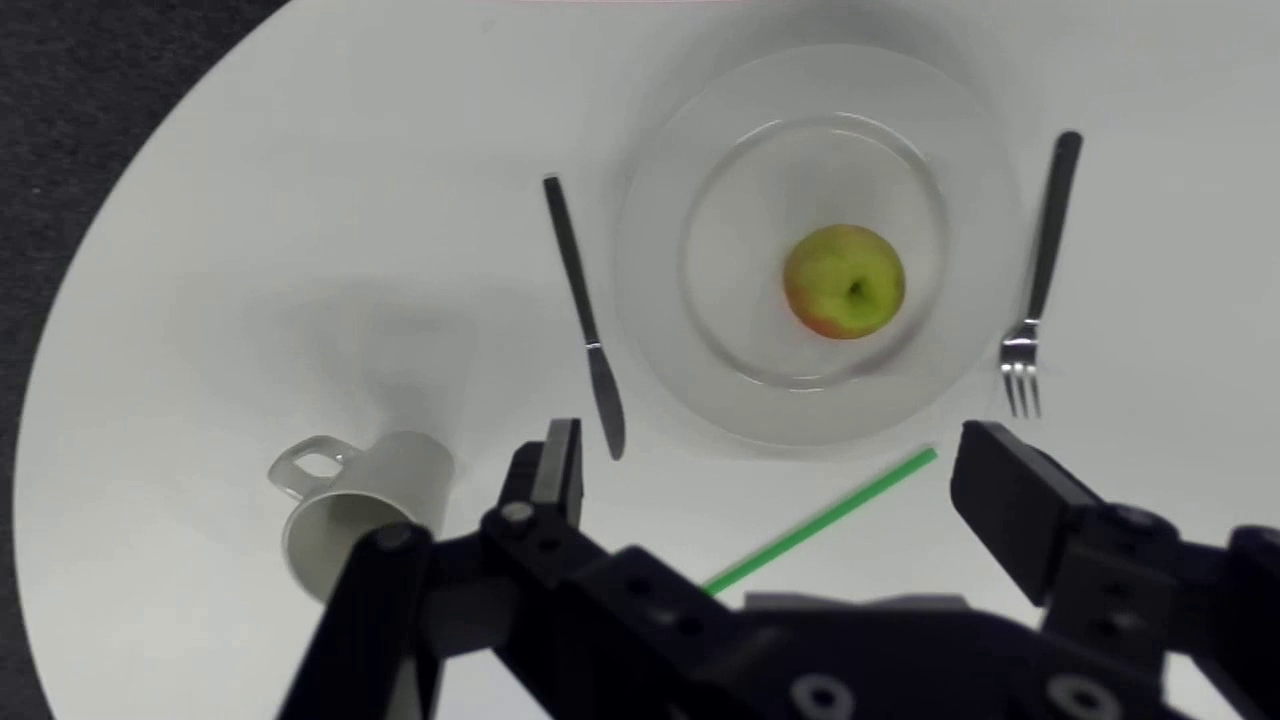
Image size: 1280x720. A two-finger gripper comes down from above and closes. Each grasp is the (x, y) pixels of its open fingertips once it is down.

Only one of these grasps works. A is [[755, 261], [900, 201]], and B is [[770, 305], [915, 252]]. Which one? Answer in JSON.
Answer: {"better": "B", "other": "slips"}

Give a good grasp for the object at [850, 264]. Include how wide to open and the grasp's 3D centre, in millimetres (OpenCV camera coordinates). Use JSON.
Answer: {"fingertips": [[790, 337], [892, 221]], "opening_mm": 87, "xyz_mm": [116, -48, 429]}

